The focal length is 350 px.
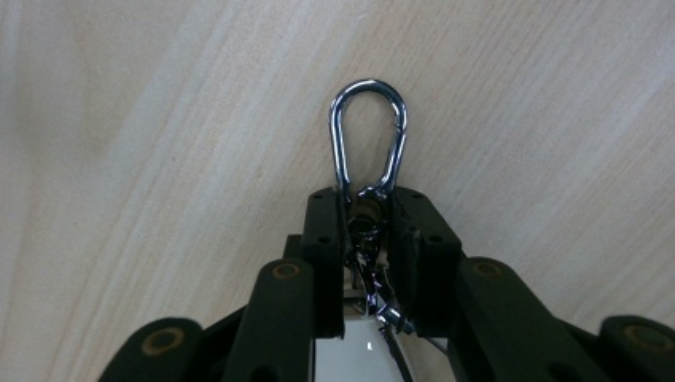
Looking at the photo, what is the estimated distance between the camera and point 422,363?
0.11 m

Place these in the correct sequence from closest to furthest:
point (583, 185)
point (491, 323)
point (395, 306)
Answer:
point (491, 323) < point (395, 306) < point (583, 185)

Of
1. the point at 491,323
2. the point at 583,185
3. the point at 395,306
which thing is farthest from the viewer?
the point at 583,185

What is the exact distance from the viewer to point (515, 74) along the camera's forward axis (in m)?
0.10

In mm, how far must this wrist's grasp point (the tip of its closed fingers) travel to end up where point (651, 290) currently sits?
100

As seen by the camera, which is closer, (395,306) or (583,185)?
(395,306)

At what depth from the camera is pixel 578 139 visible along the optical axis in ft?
0.33

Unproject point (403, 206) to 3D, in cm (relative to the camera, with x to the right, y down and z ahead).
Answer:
(1.5, 0.3, 8.0)

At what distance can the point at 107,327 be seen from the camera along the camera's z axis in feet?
0.41

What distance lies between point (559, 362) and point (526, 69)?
7.9cm

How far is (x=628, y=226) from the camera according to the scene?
0.11 metres

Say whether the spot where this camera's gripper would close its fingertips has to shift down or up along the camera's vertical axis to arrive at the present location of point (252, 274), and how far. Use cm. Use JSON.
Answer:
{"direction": "down", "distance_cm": 2.1}

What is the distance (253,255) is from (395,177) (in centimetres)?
5.4

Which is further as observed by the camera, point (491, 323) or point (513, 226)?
point (513, 226)

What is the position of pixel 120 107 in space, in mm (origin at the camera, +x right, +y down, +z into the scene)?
(-64, -25, 102)

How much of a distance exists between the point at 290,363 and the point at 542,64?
100 mm

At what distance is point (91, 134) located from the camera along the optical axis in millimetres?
104

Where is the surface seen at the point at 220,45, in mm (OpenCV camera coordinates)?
(-33, -41, 96)

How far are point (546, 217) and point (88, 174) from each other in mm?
145

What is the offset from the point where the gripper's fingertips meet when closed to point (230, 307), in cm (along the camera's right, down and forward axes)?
(-4.7, 3.3, 0.7)

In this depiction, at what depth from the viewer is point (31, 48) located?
9.7cm

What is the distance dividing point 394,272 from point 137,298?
93mm

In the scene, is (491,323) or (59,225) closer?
(491,323)

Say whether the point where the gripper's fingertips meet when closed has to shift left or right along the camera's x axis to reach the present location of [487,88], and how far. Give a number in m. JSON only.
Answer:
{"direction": "right", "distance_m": 0.033}

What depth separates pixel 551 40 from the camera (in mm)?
94

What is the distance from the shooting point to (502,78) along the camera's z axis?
9.7cm
